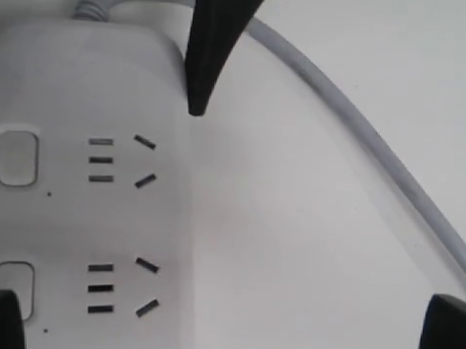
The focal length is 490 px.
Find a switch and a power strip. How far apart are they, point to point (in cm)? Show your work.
Switch: pixel (18, 147), depth ≈ 15.8 cm
Power strip: pixel (75, 184), depth ≈ 15.9 cm
Offset in the image plane ≈ 2.2 cm
Depth offset = 15.9 - 15.8 = 0.1 cm
Straight-line distance = √(offset in the image plane² + depth offset²) = √(2.2² + 0.1²) = 2.2 cm
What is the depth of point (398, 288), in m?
0.211
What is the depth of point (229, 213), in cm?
20.0
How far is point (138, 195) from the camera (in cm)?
16.3
